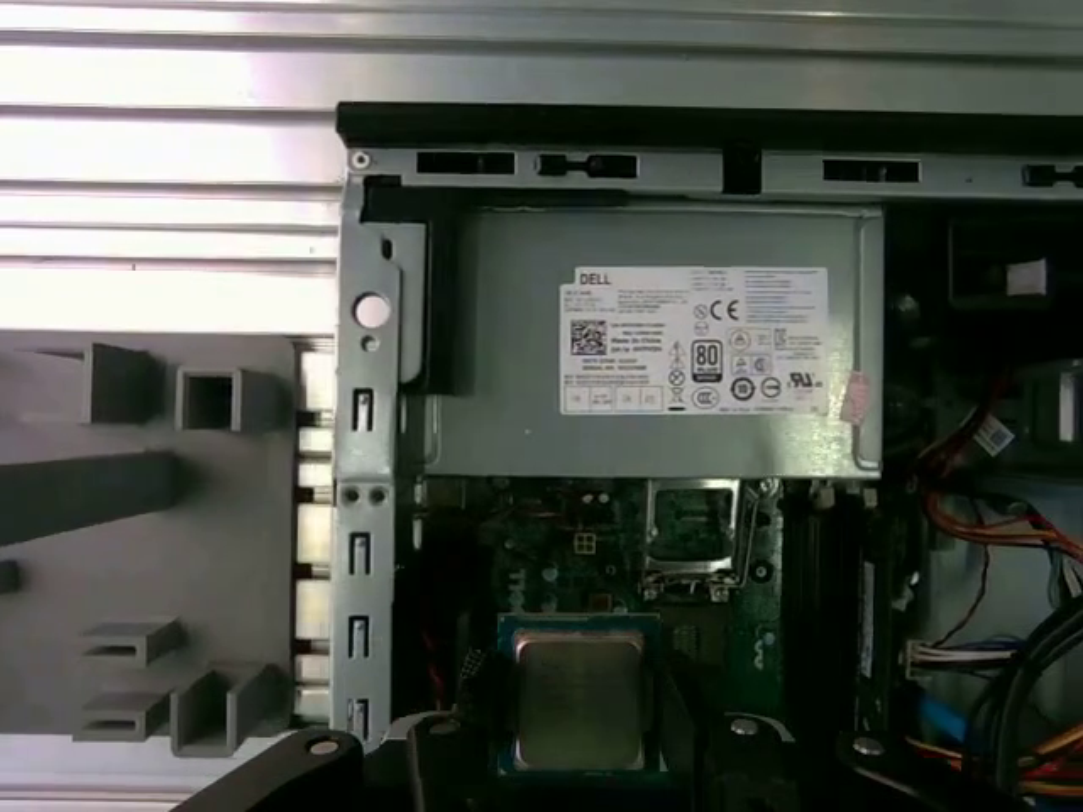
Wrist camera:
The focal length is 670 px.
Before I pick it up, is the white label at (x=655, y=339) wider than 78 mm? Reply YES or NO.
NO

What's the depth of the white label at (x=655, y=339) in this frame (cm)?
Around 19.3 cm

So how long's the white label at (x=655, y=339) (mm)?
Around 77 mm

